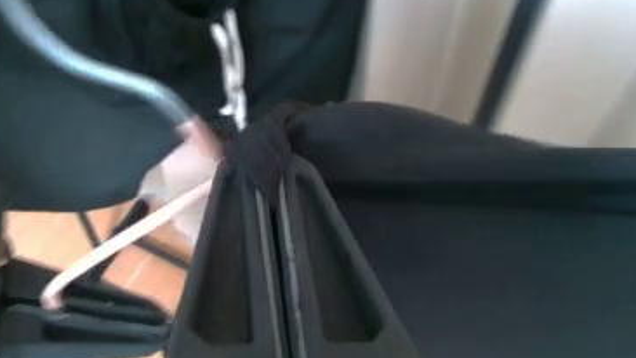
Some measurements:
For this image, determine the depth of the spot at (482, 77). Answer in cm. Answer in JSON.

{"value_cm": 76.2}

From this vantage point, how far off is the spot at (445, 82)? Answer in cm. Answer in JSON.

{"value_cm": 79.8}

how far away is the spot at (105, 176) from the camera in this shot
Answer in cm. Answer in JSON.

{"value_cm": 73.2}

